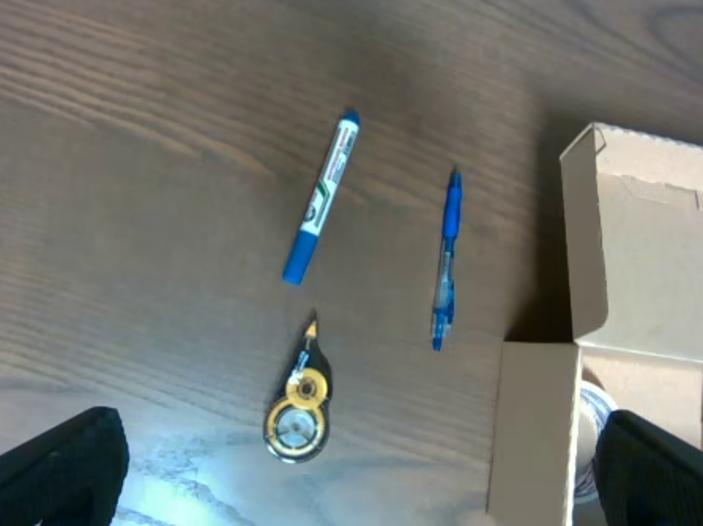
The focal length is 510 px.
Along where the gripper points, the separation between its tips and the blue pen at [453, 205] is 12.4 inches.
The blue cap at [301, 249] lies ahead of the gripper tips, along the gripper axis, by 10.6 inches.
Taken left-right from the claw, the blue marker at [323, 197] is located 1.0 inches left.
Looking down the gripper's axis, the fingertips are behind the blue marker at [323, 197] by 11.5 inches.
